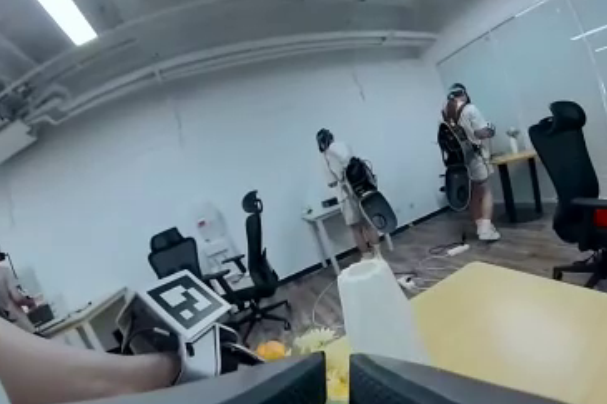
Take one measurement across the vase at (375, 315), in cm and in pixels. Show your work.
Physical span: about 6.1 cm
Opposite edges: (344, 326), (412, 303)
Span in the image = sqrt((412 - 344)^2 + (326 - 303)^2) = 72 px
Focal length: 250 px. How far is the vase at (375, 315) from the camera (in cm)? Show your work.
Depth = focal length * physical span / span in the image = 250 * 6.1 / 72 = 21.2 cm
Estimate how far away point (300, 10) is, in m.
2.832
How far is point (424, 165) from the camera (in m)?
3.872
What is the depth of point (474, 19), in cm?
275.2
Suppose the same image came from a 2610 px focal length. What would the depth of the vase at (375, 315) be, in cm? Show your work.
Depth = focal length * physical span / span in the image = 2610 * 6.1 / 72 = 221.1 cm
